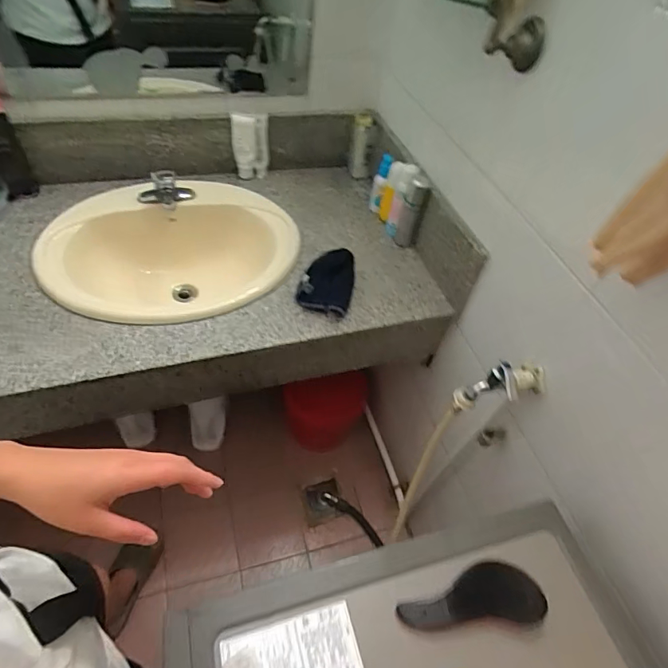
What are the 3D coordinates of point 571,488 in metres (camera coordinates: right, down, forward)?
(0.441, 0.287, 0.833)

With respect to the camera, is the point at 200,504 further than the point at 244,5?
No

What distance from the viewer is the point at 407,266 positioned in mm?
1012

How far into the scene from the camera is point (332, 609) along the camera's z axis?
54.1 centimetres

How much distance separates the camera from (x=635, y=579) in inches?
28.92

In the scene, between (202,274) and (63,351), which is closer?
(63,351)

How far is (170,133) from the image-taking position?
1087mm

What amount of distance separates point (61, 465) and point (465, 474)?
904 millimetres

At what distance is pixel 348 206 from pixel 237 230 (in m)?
0.29

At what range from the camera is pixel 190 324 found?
2.747 feet

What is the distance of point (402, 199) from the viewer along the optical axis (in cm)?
102.1

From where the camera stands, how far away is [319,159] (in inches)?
49.86

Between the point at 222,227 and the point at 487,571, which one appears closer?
the point at 487,571

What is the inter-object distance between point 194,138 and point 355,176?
42.3 centimetres

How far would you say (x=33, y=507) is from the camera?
34.1 centimetres

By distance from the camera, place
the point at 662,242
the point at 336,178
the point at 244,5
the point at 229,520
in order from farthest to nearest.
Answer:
the point at 244,5
the point at 229,520
the point at 336,178
the point at 662,242

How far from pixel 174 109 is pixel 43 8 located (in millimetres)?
1075

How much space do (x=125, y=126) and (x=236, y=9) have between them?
1315mm

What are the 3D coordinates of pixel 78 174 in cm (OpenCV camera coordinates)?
(-61.7, -38.6, 108.1)

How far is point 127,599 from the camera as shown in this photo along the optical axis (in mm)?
1140

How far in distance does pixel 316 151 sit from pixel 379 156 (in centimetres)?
18.8

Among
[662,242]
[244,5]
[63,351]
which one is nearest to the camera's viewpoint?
[662,242]

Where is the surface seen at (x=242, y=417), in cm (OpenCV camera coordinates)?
(-31.4, 28.7, 154.1)
